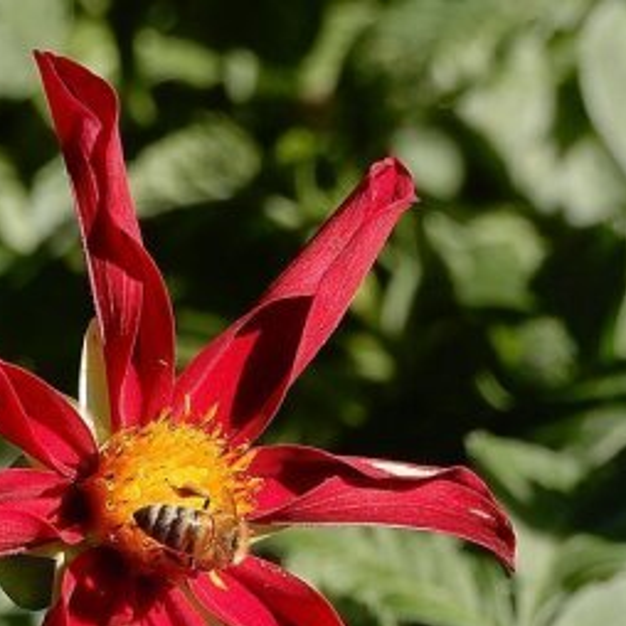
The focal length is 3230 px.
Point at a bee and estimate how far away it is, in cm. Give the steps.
Pixel: (195, 536)
Edges: (131, 516), (247, 550)
Span in pixels = sqrt((247 - 131)^2 + (550 - 516)^2) = 121 px
Actual span ≈ 1.4 cm
Distance = focal length * actual span / span in pixels = 3230 * 1.4 / 121 = 37.4 cm
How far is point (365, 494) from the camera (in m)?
0.376
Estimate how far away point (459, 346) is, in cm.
55.8
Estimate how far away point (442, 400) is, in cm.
54.5
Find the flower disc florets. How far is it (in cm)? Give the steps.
Pixel: (173, 496)
Edges: (89, 476), (250, 513)
Span in pixels = sqrt((250 - 89)^2 + (513 - 476)^2) = 165 px
Actual span ≈ 1.9 cm
Distance = focal length * actual span / span in pixels = 3230 * 1.9 / 165 = 37.2 cm
